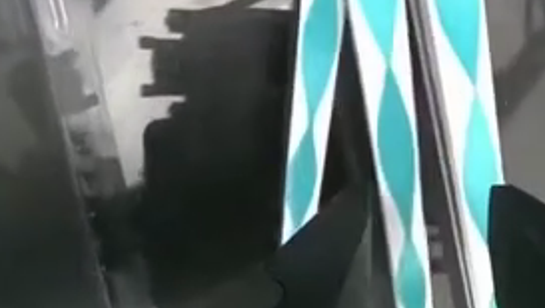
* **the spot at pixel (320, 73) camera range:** 4.7in
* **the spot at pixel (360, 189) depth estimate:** 4.1in
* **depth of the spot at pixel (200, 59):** 4.9in
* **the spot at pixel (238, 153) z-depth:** 5.0in
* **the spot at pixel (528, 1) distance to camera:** 5.3in
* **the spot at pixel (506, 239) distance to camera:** 3.6in
